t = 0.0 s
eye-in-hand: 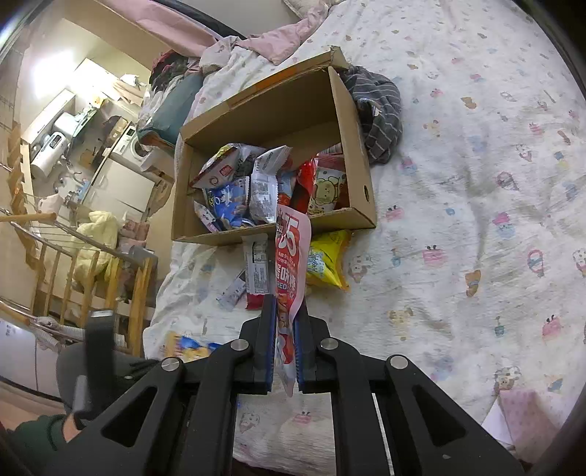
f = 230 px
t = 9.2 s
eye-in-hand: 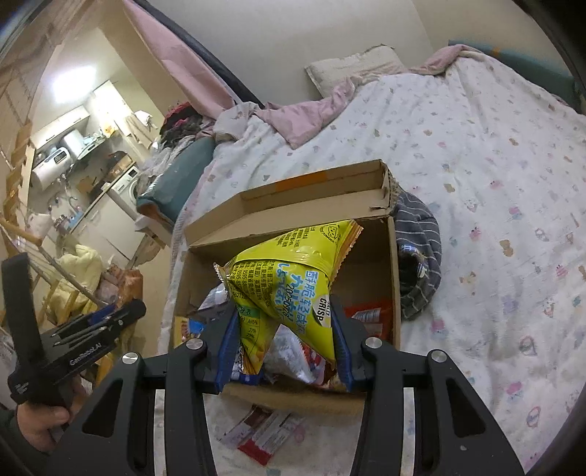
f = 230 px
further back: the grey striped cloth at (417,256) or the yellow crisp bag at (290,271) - the grey striped cloth
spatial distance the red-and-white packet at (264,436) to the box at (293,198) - 38.9 cm
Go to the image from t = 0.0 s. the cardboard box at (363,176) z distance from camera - 21.5 cm
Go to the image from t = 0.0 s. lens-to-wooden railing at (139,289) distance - 136.8 cm
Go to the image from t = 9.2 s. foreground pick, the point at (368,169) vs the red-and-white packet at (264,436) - the red-and-white packet at (264,436)
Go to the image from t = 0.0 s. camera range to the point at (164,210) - 204.2 cm
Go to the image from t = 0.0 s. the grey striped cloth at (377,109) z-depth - 22.4 cm
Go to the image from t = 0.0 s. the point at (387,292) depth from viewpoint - 20.1 cm
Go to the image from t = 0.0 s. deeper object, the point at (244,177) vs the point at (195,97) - the point at (195,97)
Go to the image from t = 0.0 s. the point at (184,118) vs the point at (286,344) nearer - the point at (286,344)
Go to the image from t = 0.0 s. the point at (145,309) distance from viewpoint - 136.3 cm
